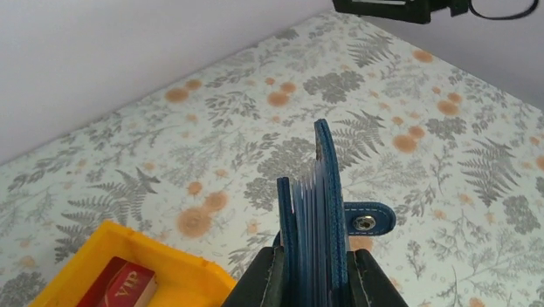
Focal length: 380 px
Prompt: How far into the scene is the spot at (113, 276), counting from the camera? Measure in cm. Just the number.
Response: 43.8

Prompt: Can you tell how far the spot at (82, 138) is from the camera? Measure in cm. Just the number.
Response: 61.4

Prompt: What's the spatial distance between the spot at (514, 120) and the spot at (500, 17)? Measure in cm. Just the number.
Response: 23.2

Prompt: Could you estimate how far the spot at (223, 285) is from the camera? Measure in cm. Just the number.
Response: 40.6

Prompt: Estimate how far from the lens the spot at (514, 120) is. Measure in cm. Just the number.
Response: 67.8

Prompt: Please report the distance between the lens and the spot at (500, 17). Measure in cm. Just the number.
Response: 73.6

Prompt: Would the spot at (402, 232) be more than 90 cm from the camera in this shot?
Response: no

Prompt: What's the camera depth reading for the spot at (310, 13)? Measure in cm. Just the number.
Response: 88.9

